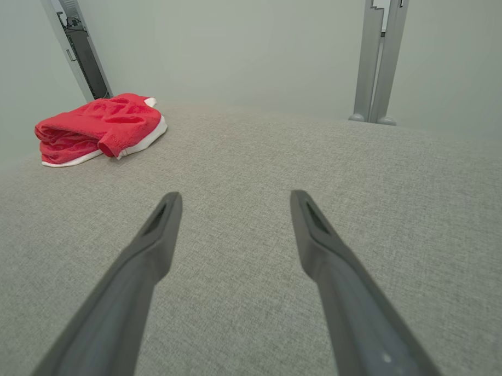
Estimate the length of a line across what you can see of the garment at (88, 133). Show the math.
True size ≈ 19.1 cm
Edge pixels: (39, 146), (161, 116)
Size in pixels = √((161 - 39)² + (146 - 116)²) = 126 px
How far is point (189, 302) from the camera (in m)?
0.187
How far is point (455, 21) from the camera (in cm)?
47.2
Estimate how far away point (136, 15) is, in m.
0.867
